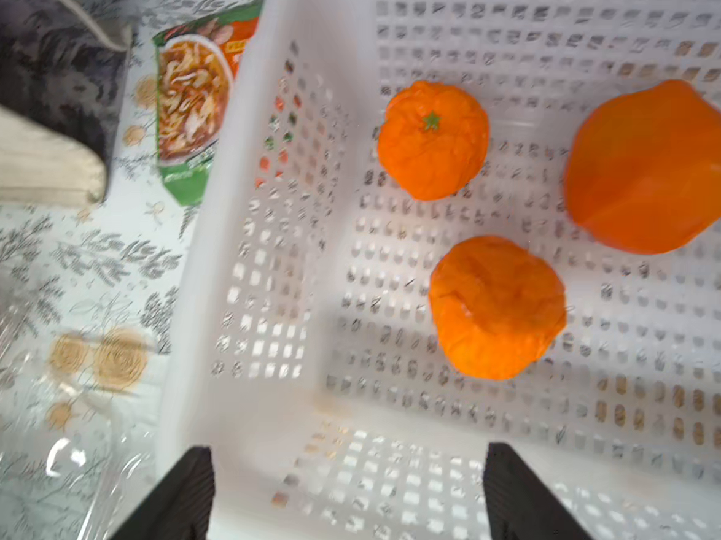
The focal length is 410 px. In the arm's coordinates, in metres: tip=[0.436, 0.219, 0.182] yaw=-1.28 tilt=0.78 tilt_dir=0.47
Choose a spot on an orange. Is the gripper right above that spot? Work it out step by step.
Orange: at (498, 296)
Where the gripper would land: (390, 409)
Gap right in the picture: about 0.058 m
Gap up in the picture: about 0.053 m
Picture right, in the arm's axes = (cos(yaw), sin(yaw)) = (cos(-1.28), sin(-1.28)) = (0.287, -0.958)
Picture up, in the arm's axes = (-sin(yaw), cos(yaw)) = (0.958, 0.287)
Move = gap right * picture right + gap up * picture up = 0.058 * (0.287, -0.958) + 0.053 * (0.958, 0.287) = (0.067, -0.040) m
Target = tip + move = (0.436, 0.219) + (0.067, -0.040) = (0.503, 0.179) m
Length of the move = sqrt(0.067^2 + (-0.040)^2) = 0.078 m
Lined up (within 0.02 m)? 0.078 >= 0.02, so no
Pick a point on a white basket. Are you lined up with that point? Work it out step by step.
White basket: at (715, 416)
Where the gripper would land: (390, 409)
Gap right in the picture: about 0.174 m
Gap up in the picture: about 0.000 m
Picture right, in the arm's axes = (cos(yaw), sin(yaw)) = (cos(-1.28), sin(-1.28)) = (0.287, -0.958)
Picture up, in the arm's axes = (-sin(yaw), cos(yaw)) = (0.958, 0.287)
Move = gap right * picture right + gap up * picture up = 0.174 * (0.287, -0.958) + 0.000 * (0.958, 0.287) = (0.050, -0.167) m
Target = tip + move = (0.436, 0.219) + (0.050, -0.167) = (0.486, 0.052) m
Length of the move = sqrt(0.050^2 + (-0.167)^2) = 0.174 m
Lined up (within 0.02 m)? 0.174 >= 0.02, so no
